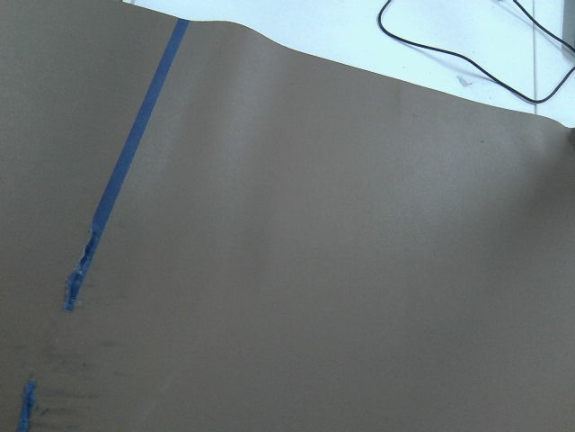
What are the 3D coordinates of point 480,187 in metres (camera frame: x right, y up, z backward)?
(0.160, 0.026, -0.347)

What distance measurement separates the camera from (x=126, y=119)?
1.062 feet

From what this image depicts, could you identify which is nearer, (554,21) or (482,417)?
(482,417)

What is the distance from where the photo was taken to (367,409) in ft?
0.901

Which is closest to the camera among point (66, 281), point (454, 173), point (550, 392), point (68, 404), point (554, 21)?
point (68, 404)

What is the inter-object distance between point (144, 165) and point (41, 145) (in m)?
0.075

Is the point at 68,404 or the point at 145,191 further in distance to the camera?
the point at 145,191

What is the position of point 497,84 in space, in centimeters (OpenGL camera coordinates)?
(26.6, 17.1, -53.0)

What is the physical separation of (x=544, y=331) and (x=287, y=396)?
0.199m

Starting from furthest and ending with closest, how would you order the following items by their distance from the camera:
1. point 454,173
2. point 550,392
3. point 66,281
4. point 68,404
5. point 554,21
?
point 554,21 > point 454,173 > point 550,392 > point 66,281 > point 68,404

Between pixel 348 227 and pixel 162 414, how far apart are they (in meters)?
0.179

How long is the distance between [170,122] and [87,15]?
0.127 m

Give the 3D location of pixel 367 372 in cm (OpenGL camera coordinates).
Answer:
(5.4, -10.4, -28.3)

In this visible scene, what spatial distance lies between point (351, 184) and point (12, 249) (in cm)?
24.5

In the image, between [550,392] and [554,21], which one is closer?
[550,392]

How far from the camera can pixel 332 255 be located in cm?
30.9

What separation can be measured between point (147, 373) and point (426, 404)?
18.4 centimetres

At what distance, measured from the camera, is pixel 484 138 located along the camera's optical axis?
1.201 feet

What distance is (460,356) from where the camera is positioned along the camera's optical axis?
0.969 ft

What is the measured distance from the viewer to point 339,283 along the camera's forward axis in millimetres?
302

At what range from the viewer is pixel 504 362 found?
29.9 centimetres

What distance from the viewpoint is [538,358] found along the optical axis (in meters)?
0.303

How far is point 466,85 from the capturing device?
1.711 feet
